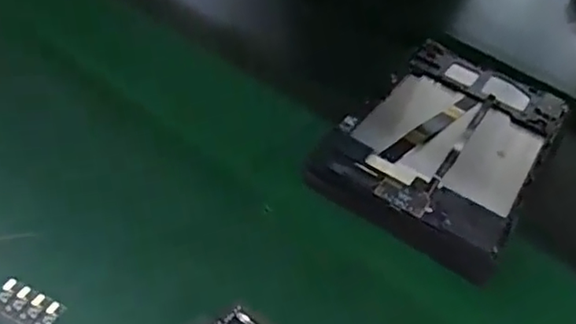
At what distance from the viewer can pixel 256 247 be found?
0.427 meters

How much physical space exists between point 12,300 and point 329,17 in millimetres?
812

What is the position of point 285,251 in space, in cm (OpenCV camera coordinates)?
(-0.2, 6.3, 42.7)

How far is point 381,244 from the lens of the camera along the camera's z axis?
42.5cm

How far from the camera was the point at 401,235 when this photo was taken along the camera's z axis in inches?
16.74

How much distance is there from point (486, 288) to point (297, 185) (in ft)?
0.493

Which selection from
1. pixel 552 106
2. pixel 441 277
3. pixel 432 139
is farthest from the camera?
pixel 552 106

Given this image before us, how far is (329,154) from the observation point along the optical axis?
1.525 ft

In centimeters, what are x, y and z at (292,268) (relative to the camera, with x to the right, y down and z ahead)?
(0.3, 7.4, 42.2)

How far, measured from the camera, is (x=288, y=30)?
104.7 cm

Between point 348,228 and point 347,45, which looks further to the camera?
point 347,45

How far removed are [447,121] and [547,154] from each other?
8.9 centimetres

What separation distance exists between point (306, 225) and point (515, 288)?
0.491 ft

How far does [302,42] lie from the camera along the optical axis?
1.062 metres

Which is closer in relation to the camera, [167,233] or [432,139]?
[167,233]

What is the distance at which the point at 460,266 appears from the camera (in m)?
0.412

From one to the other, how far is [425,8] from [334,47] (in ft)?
0.650

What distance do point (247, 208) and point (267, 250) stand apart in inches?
1.32

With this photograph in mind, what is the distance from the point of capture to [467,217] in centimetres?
42.3

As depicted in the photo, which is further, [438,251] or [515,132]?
[515,132]

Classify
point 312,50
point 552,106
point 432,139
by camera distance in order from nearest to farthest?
point 432,139 < point 552,106 < point 312,50

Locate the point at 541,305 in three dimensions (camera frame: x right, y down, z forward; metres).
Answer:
(0.171, 0.096, 0.404)

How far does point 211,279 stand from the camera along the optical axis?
0.407m
